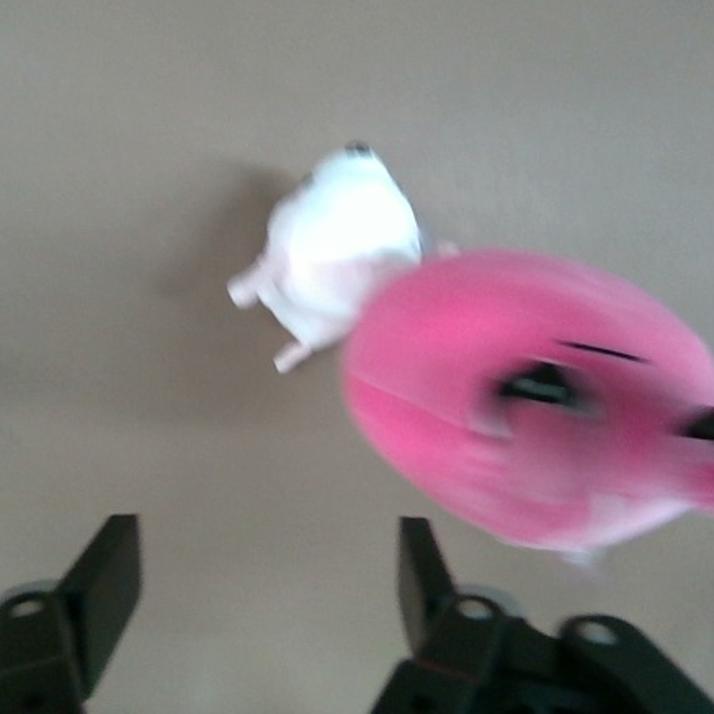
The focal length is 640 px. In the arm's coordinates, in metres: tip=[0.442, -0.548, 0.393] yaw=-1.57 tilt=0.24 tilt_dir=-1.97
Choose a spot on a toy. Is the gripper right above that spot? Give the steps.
Toy: pixel (531, 404)
Where the gripper would land: (191, 320)
Gap right in the image ≈ 0.159 m
Gap up in the image ≈ -0.009 m
Image right, in the arm's axes = (cos(yaw), sin(yaw)) = (cos(-1.57), sin(-1.57)) = (0.001, -1.000)
Image up, in the arm's axes = (-sin(yaw), cos(yaw)) = (1.000, 0.001)
Move = gap right * image right + gap up * image up = 0.159 * (0.001, -1.000) + (-0.009) * (1.000, 0.001) = (-0.009, -0.159) m
New position = tip + move = (0.442, -0.548) + (-0.009, -0.159) = (0.433, -0.707) m
Length of the move = sqrt((-0.009)^2 + (-0.159)^2) = 0.159 m
Lined up (within 0.02 m)? 0.159 >= 0.02, so no
